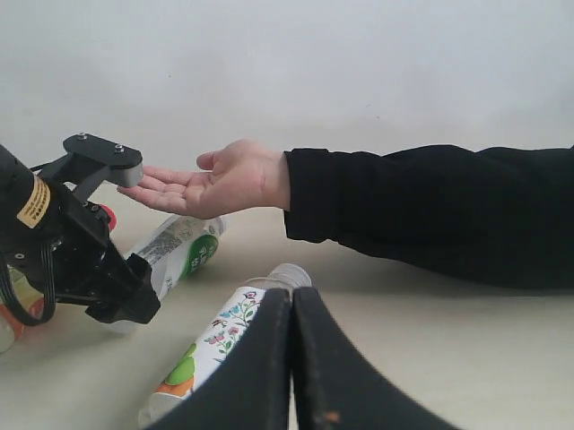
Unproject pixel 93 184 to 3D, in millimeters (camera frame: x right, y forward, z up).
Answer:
(-139, 323, 10)

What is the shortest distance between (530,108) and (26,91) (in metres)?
0.75

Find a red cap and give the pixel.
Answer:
(113, 219)

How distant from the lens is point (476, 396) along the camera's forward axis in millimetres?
338

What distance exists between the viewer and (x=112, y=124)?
699mm

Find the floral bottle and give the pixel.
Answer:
[220, 336]

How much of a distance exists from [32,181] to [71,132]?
1.629 feet

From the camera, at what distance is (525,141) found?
679mm

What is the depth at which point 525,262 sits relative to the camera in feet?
1.27

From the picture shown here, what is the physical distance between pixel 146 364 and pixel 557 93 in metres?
0.64

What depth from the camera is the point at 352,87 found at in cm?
64.8

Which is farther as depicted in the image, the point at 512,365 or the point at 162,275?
the point at 162,275

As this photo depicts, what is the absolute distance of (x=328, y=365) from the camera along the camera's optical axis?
7.9cm

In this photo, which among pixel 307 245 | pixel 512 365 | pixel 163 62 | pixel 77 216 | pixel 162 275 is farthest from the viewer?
pixel 163 62

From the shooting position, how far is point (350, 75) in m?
0.64

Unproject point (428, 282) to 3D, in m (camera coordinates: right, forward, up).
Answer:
(0.147, 0.457, -0.088)

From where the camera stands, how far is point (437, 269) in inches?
16.24

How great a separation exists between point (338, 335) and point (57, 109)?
72.1cm

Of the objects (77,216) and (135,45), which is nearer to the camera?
(77,216)
